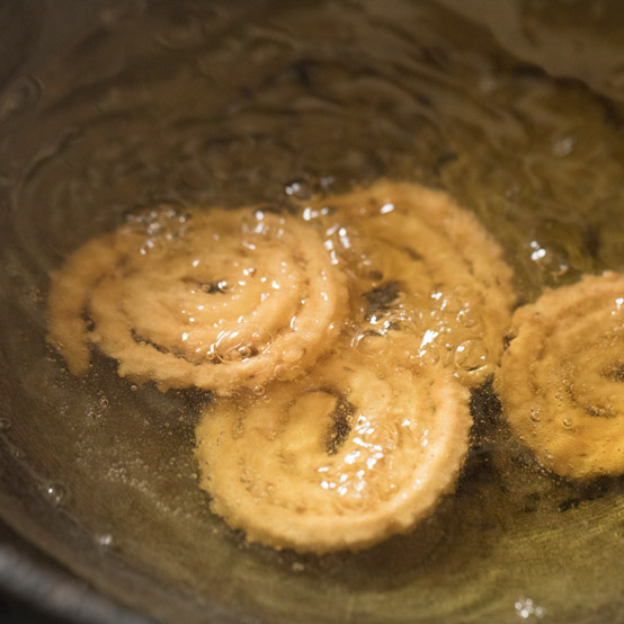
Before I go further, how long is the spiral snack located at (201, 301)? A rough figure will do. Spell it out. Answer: seven centimetres
